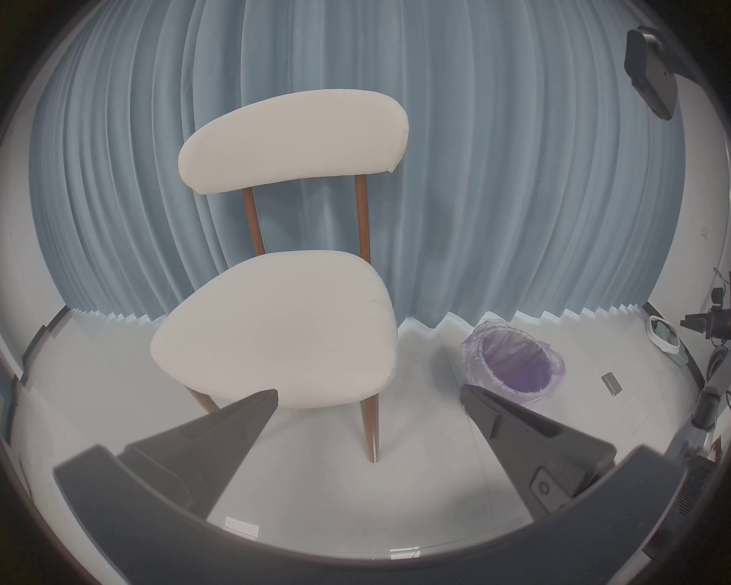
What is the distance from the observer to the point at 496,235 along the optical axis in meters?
0.597

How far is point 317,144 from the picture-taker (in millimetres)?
329

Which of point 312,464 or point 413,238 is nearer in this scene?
point 312,464

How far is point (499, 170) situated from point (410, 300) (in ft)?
1.927

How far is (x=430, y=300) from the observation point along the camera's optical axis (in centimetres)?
75.2

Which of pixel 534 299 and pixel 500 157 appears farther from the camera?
pixel 534 299

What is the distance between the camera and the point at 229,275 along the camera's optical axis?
1.206 feet

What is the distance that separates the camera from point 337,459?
0.434 meters

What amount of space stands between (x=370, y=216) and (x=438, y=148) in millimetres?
293

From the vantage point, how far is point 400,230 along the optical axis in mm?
560

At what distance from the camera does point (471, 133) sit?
1.276 feet

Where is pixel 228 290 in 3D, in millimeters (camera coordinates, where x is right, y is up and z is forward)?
(-256, 5, 323)

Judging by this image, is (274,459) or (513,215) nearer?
(274,459)

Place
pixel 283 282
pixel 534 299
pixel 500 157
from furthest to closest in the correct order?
pixel 534 299, pixel 500 157, pixel 283 282

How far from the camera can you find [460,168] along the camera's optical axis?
461 mm

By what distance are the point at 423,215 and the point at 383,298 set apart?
44.3cm

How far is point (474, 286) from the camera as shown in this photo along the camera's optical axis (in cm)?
74.0

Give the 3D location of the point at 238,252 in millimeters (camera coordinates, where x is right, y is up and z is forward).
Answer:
(-426, 136, 586)

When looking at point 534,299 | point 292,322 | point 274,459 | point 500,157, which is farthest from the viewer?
point 534,299

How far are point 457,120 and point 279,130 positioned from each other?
0.448 metres

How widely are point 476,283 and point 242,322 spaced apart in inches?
31.01

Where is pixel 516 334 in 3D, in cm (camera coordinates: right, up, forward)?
(44.5, -12.4, 48.8)

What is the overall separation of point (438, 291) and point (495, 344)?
285 mm
